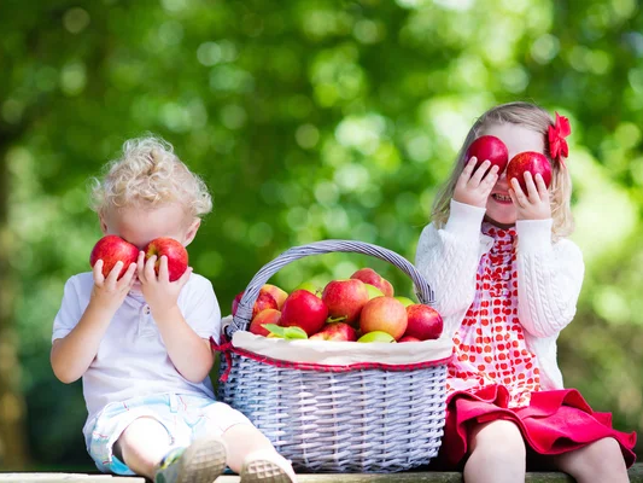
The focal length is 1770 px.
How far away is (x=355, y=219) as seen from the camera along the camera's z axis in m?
14.3

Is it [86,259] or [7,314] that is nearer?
[7,314]

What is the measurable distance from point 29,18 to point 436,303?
9719 millimetres

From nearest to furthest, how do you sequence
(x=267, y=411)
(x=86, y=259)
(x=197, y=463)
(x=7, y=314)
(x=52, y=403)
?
(x=197, y=463)
(x=267, y=411)
(x=7, y=314)
(x=86, y=259)
(x=52, y=403)

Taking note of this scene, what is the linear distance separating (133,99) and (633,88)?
4.77m

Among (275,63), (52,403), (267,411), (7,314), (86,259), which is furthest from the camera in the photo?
(52,403)

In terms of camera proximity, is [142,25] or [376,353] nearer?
[376,353]

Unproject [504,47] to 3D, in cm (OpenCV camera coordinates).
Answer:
(153, -162, 1475)

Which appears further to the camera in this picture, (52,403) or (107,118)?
(52,403)

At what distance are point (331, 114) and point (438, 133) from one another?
3.36 ft

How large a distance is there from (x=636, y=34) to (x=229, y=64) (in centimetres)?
361

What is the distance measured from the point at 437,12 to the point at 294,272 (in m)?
2.56

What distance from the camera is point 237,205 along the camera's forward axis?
14.7 meters

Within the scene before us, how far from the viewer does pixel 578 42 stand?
14319mm

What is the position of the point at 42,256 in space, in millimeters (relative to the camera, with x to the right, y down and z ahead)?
(-3384, 183, 21498)

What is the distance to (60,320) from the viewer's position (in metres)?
5.80

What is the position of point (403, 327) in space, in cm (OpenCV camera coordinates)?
(25, 27, 545)

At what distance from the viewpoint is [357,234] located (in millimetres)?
14193

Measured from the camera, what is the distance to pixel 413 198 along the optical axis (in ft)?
46.8

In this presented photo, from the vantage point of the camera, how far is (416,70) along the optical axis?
14197 mm

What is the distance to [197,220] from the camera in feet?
20.1

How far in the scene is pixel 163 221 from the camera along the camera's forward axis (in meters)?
5.75

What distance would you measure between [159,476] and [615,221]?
10841 millimetres
